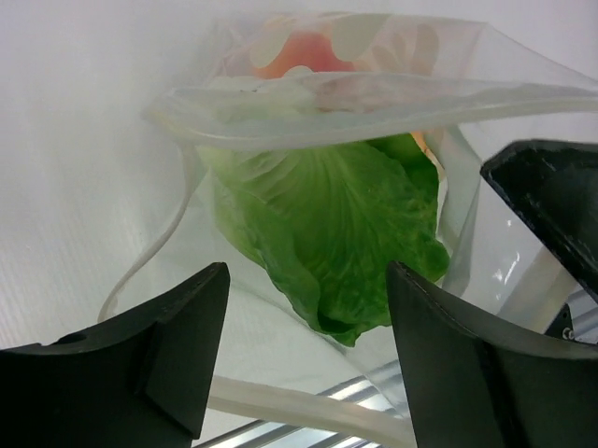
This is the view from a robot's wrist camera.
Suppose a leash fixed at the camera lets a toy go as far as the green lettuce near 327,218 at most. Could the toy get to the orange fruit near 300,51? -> no
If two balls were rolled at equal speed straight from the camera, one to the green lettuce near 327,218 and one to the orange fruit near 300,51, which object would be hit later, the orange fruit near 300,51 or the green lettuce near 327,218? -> the orange fruit
